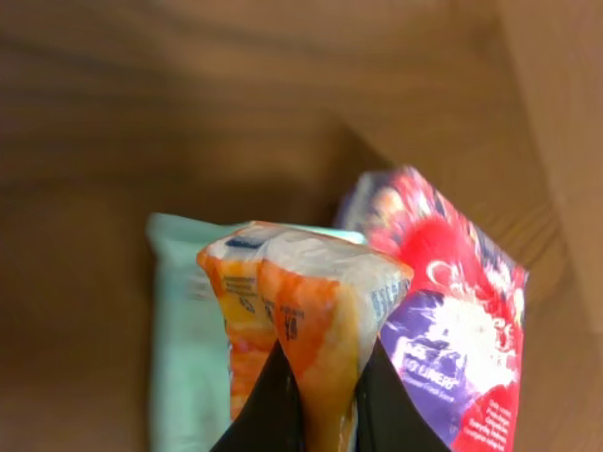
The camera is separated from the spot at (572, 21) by 382 millimetres.
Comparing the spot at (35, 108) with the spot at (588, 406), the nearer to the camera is the spot at (35, 108).
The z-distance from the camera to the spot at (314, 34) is 251 millimetres.
